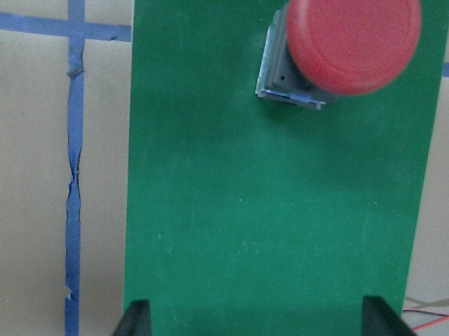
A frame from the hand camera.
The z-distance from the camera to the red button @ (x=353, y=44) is 12 centimeters.
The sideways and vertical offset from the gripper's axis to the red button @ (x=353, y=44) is 3 centimeters to the right and 11 centimeters up.
